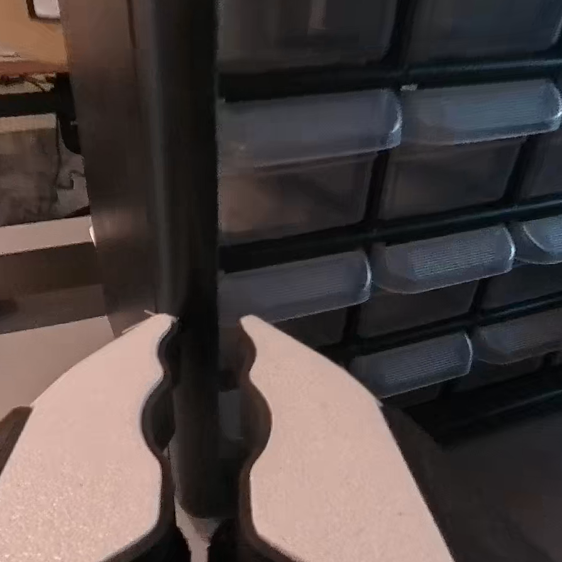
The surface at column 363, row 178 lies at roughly 167 mm from the camera.
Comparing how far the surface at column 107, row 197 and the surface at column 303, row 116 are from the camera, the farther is the surface at column 107, row 197.
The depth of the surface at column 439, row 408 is 238 mm.
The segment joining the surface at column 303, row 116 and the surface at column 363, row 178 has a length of 33 mm.
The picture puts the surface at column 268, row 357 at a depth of 108 mm.
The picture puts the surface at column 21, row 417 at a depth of 84 mm.
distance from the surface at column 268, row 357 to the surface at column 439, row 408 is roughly 156 mm
